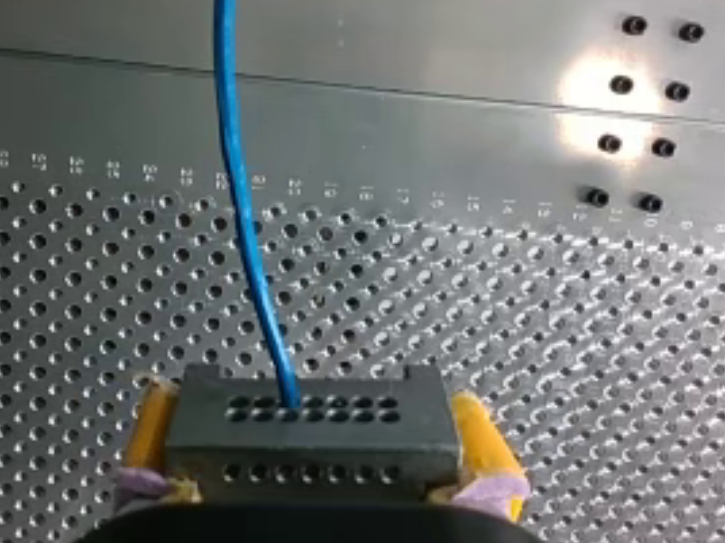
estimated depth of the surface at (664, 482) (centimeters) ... 51.8
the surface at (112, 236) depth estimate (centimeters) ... 44.7
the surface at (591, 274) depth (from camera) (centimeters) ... 47.5
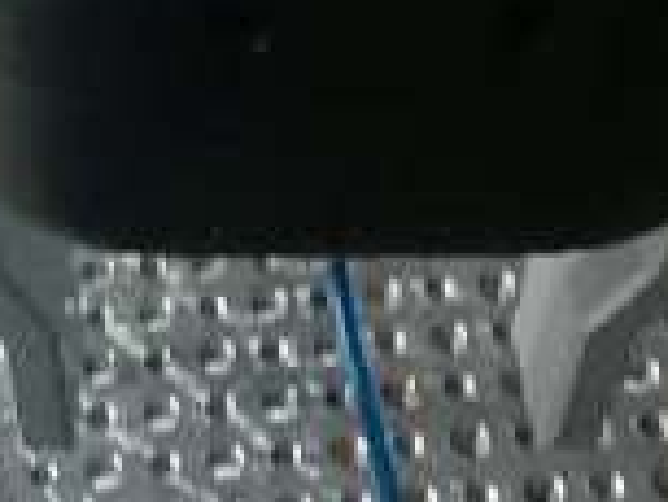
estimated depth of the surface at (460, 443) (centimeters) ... 31.1
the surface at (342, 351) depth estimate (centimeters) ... 31.9
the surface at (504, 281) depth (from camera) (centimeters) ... 33.4
